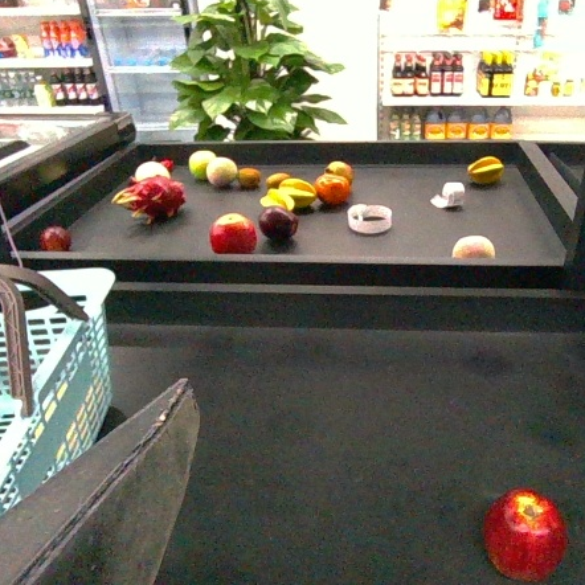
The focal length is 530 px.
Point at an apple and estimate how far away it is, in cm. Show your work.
Position in the image: (526, 534)
Opposite edges: (483, 534), (567, 534)
Size in the image = 567 − 483 = 84 px
Actual size ≈ 7.7 cm
Distance from the camera = focal length × actual size / size in the image = 530 × 7.7 / 84 = 48.6 cm
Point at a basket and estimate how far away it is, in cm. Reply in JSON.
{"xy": [13, 385], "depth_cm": 43.2}
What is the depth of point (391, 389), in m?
0.739
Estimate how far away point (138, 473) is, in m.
0.077
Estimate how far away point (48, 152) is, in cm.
124.4
